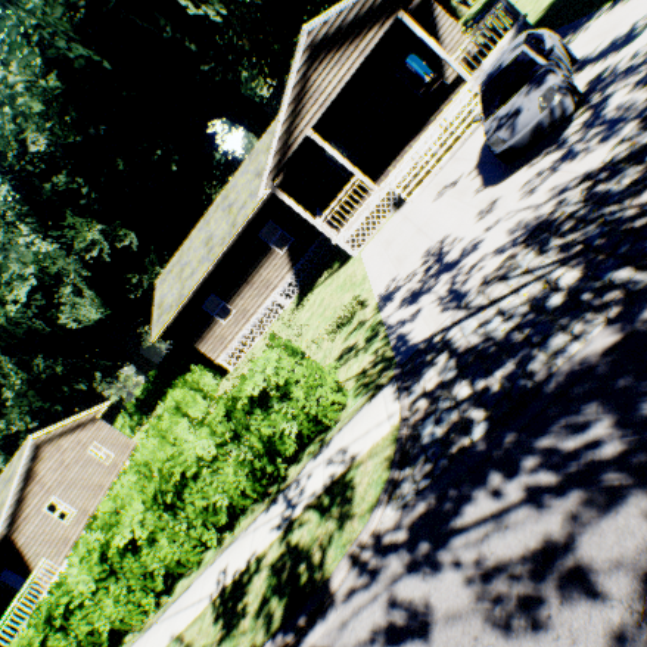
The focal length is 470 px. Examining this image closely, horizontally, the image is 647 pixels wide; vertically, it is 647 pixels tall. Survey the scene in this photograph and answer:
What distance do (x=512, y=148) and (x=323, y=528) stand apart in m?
8.49

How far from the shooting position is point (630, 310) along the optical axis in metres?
5.33

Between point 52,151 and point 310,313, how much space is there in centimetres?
2775

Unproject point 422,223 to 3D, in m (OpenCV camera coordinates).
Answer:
(2.96, -3.06, 14.16)

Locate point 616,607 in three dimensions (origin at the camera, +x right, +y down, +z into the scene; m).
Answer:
(2.14, 2.07, 3.71)

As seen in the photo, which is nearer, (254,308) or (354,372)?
(354,372)

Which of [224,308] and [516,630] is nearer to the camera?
[516,630]

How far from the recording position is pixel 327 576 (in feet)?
22.2

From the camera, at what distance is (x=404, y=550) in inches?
234

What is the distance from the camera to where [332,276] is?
20.3m

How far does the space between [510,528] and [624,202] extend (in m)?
4.63

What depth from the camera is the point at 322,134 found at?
21820mm

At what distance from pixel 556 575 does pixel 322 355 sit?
10.1 m

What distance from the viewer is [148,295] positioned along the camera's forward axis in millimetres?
41047

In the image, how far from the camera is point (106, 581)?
456 inches

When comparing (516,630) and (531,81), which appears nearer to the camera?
(516,630)

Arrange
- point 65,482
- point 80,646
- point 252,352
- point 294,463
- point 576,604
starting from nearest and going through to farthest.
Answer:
1. point 576,604
2. point 294,463
3. point 80,646
4. point 252,352
5. point 65,482

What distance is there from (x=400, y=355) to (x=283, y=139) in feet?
36.8

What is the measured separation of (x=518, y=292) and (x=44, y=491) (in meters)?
28.3

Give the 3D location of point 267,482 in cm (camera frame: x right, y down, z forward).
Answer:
(-131, 362, 1111)

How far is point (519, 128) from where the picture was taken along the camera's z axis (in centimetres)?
987

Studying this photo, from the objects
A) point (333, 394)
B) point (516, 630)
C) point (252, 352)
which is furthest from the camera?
point (252, 352)

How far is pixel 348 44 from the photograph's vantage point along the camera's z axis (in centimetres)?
1609
